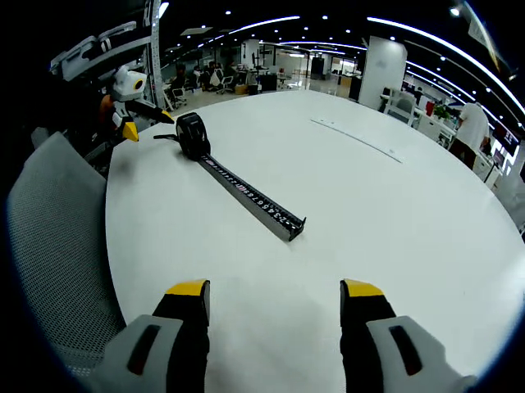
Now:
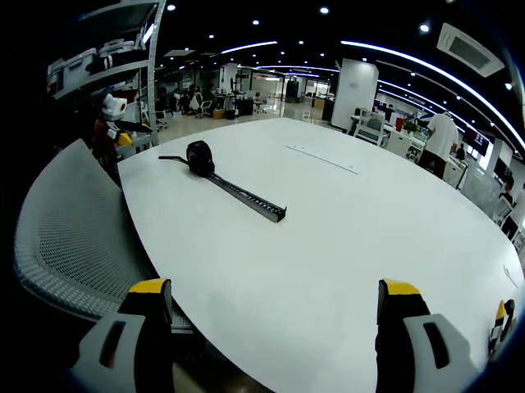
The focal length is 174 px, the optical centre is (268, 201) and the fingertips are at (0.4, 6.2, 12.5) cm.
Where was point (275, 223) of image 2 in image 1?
[286, 243]
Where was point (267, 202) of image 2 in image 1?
[275, 205]
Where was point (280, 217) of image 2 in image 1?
[294, 233]
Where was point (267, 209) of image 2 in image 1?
[274, 217]
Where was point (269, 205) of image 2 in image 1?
[279, 210]
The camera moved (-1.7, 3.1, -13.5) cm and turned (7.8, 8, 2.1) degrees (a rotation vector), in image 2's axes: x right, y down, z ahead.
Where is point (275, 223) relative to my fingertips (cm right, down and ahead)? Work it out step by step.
Match in image 1: (286, 243)
Lens distortion: small
Corrected for the turn = (286, 243) rotated by (-7.8, -8, -2.1) degrees = (264, 269)
Disparity in y = 269 - 223 = 46 px
Pixels from centre = 269 - 201 = 68 px
Depth = (focal length * move down - pixels from centre * move ahead) / disparity = (174 * 3.1 - 68 * (-13.5)) / 46 = (539.4 - (-918)) / 46 = 1457.4 / 46 = 31.7 cm
Right of the camera ≈ 1.1 cm
Down from the camera ≈ 4.1 cm
From the fingertips = (right, down, depth) - fingertips = (1.1, 4.1, 31.7) - (0.4, 6.2, 12.5) = (0.7, -2.1, 19.2) cm
Would closing now pinch that exact spot? no
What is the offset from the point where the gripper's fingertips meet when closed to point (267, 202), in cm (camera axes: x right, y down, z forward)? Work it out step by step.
Match in image 1: (275, 205)
Lens distortion: small
Corrected for the turn = (275, 205) rotated by (-7.8, -8, -2.1) degrees = (251, 229)
Disparity in y = 229 - 202 = 27 px
Pixels from centre = 229 - 201 = 28 px
Depth = (focal length * move down - pixels from centre * move ahead) / disparity = (174 * 3.1 - 28 * (-13.5)) / 27 = (539.4 - (-378)) / 27 = 917.4 / 27 = 34.0 cm
Right of the camera ≈ -0.4 cm
Down from the camera ≈ 0.3 cm
From the fingertips = (right, down, depth) - fingertips = (-0.4, 0.3, 34.0) - (0.4, 6.2, 12.5) = (-0.8, -5.9, 21.5) cm
Would closing now pinch that exact spot? no
